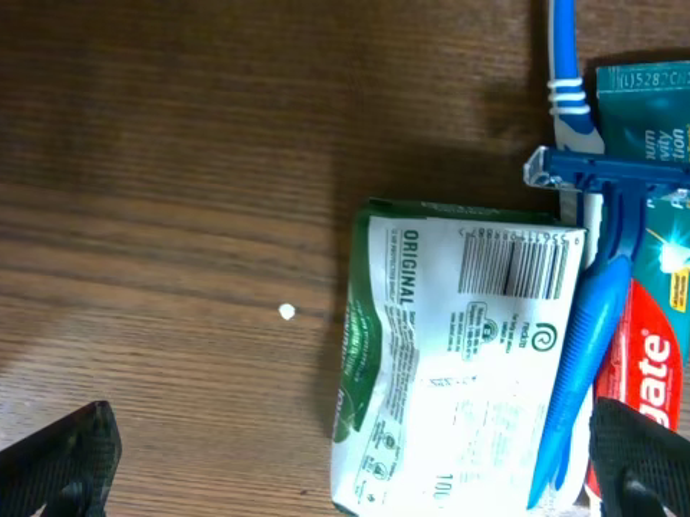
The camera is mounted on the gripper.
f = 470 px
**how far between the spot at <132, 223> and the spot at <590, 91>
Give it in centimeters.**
13.7 cm

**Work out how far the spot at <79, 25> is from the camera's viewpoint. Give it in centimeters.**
12.7 cm

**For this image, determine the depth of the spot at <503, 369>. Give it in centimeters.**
11.8 cm

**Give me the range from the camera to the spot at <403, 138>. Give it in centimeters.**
13.3 cm

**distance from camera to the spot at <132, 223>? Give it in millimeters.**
140 mm

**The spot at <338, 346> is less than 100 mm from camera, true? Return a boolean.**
false

